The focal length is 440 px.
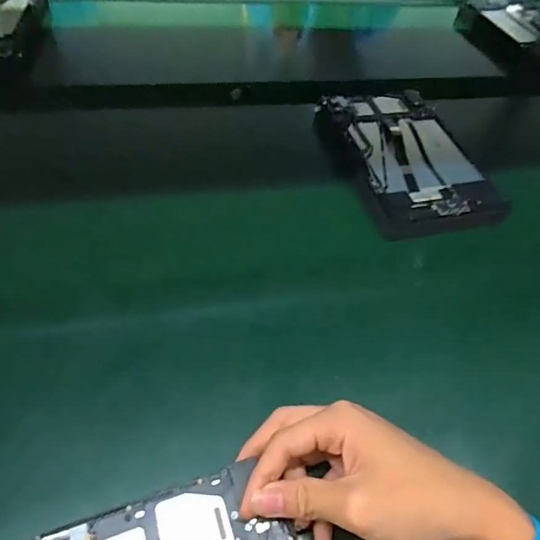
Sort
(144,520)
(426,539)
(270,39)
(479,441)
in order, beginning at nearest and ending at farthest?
1. (426,539)
2. (144,520)
3. (479,441)
4. (270,39)

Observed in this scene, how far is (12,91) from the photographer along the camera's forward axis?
0.617 m

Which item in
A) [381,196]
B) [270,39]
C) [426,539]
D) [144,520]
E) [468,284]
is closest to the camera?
[426,539]

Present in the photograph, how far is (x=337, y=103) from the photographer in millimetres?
591

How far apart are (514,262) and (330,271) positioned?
0.200m

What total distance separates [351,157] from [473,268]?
19.8 cm

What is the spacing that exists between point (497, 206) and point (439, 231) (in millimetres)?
79

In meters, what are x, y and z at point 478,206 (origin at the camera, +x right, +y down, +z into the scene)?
(0.232, -0.071, 0.494)

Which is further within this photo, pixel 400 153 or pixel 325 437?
pixel 400 153

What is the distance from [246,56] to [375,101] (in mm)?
752

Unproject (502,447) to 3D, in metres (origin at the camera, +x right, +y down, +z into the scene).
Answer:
(0.199, 0.152, 0.380)

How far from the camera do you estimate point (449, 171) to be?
530 mm

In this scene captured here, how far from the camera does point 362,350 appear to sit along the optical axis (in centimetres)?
39.3

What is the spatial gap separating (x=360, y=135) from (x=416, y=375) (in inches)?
12.44

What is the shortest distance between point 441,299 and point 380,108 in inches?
11.82

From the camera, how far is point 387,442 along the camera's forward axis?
0.276 m

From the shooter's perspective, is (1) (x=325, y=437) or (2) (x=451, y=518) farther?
(1) (x=325, y=437)

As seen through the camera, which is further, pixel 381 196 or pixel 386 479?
pixel 381 196

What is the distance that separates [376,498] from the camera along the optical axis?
253mm

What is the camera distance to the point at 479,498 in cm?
25.9

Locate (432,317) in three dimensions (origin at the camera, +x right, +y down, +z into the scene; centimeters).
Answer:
(15.6, 4.5, 42.6)

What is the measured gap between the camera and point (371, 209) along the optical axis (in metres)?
0.495

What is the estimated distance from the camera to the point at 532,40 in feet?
2.584
